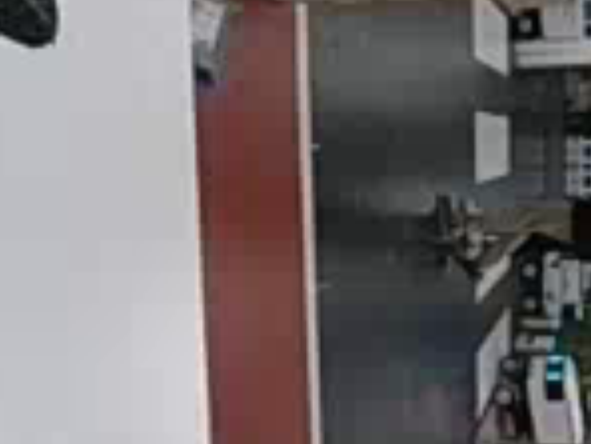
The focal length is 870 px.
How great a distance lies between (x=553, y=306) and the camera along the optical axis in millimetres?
9385

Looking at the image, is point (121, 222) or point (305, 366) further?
point (305, 366)

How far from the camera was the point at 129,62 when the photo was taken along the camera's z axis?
0.506m

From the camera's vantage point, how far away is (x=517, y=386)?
24.983 feet

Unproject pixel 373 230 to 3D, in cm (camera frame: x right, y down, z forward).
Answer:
(37.6, 4.1, 404.7)

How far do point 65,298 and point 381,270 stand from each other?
146.84 inches

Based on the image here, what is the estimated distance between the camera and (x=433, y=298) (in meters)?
5.180

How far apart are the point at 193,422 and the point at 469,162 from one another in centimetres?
595.1

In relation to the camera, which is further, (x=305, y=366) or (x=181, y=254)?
(x=305, y=366)

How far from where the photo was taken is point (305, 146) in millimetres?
3203

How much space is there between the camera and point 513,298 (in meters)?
8.567

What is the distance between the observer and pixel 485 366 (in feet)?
22.788

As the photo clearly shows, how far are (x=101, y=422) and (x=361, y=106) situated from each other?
3466mm

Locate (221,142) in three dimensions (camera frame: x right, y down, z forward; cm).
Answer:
(-20.3, -22.8, 257.4)

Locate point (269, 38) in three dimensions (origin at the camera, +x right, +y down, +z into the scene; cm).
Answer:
(-7.2, -59.3, 287.5)

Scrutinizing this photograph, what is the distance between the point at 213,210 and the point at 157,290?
1.998 m

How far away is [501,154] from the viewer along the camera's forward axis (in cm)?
774.8

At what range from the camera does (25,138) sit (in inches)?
16.92

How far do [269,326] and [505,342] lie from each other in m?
5.667
